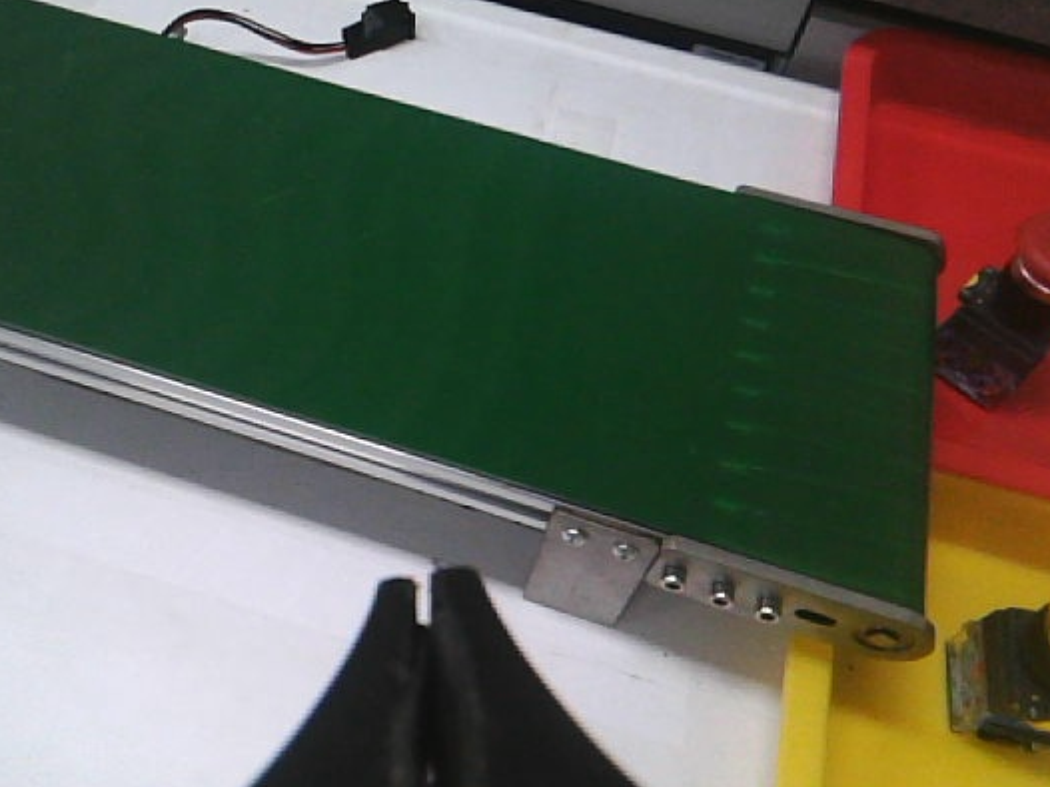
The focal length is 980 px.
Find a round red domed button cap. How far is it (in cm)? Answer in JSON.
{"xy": [1041, 236], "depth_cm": 35.8}
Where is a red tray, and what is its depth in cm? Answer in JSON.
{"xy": [953, 124], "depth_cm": 49.8}
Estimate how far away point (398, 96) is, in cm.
49.3
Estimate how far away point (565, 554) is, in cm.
31.3
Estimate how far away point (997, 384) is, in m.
0.39
